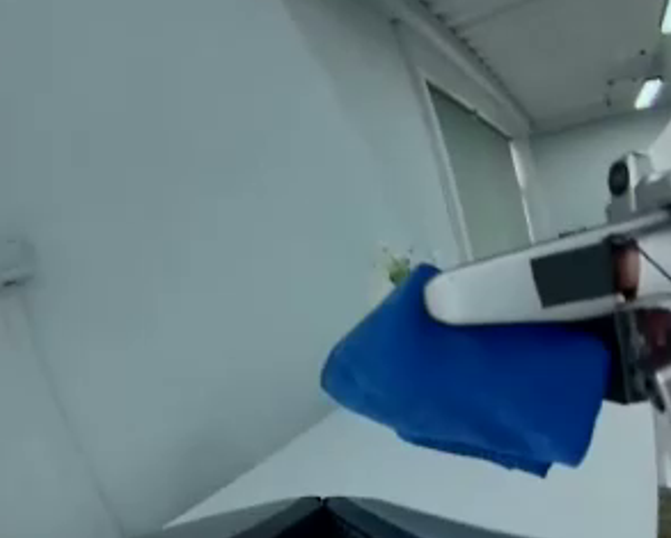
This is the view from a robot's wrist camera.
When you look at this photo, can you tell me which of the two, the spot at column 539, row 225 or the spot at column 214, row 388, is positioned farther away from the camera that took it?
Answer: The spot at column 539, row 225.
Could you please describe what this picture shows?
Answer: A white robotic arm on the right holds a piece of blue fabric above a white surface, in a room with pale walls, a window-like panel and ceiling lights.
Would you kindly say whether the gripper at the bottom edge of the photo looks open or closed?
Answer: It looks closed
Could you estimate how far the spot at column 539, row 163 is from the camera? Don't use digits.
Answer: Four hundred fifty-nine centimetres.
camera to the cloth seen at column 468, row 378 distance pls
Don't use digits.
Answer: Fifteen centimetres.
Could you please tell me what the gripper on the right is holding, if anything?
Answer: A folded blue cloth
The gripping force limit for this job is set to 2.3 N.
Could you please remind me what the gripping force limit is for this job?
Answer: 2.3 N
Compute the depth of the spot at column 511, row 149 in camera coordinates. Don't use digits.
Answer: Four hundred thirty-three centimetres.
